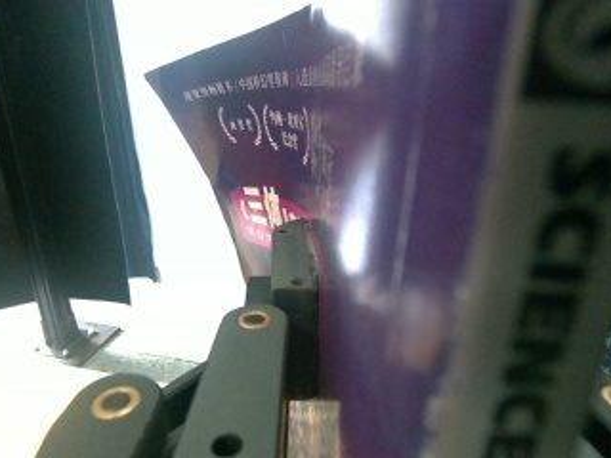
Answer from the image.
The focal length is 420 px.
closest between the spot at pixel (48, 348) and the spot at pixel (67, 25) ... The spot at pixel (67, 25).
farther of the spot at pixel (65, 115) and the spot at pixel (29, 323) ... The spot at pixel (29, 323).
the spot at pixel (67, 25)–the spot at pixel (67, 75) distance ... 0.15 meters.
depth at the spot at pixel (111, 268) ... 1.53 meters.
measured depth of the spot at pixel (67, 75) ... 1.28 meters.
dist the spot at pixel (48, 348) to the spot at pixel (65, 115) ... 0.87 meters.
